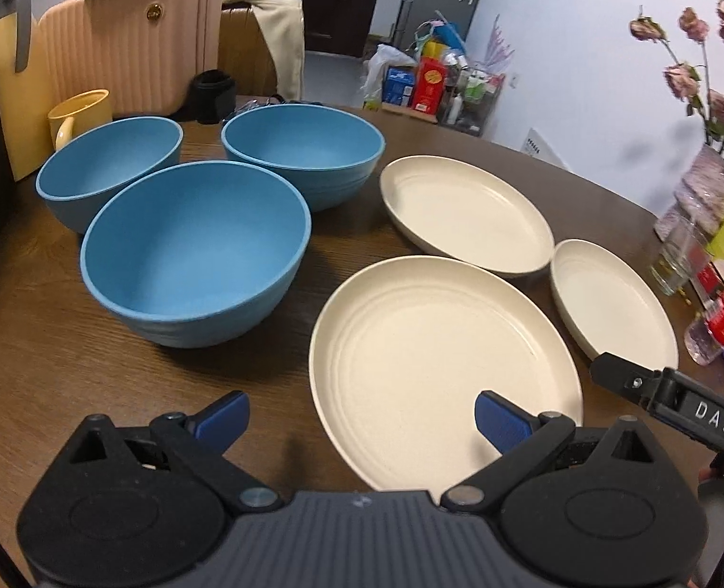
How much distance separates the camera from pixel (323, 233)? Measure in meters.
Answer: Approximately 0.326 m.
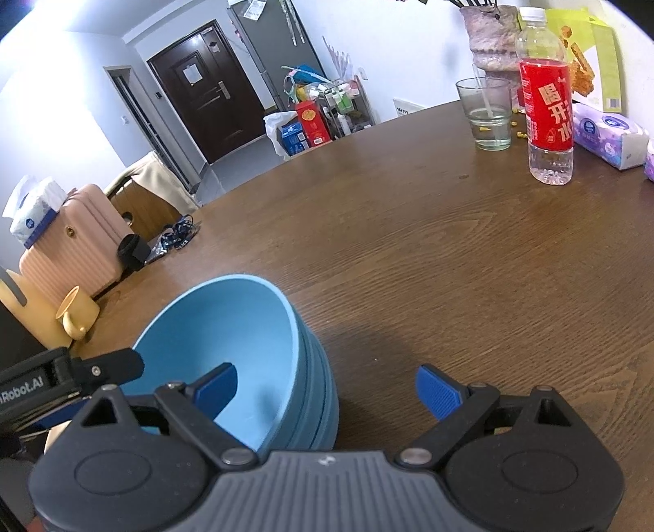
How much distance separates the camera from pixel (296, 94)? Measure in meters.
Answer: Approximately 2.253 m.
